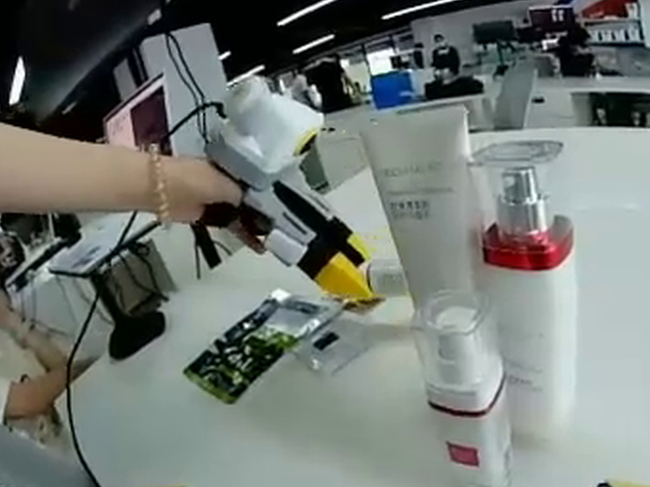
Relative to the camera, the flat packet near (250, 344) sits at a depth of 0.416 m.
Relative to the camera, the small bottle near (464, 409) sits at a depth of 0.144 m.
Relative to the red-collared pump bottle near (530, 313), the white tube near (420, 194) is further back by 0.030 m.
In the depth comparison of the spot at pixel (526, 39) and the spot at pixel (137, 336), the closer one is the spot at pixel (137, 336).
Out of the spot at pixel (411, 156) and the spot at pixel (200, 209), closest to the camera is the spot at pixel (411, 156).
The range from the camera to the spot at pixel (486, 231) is 0.177 m.
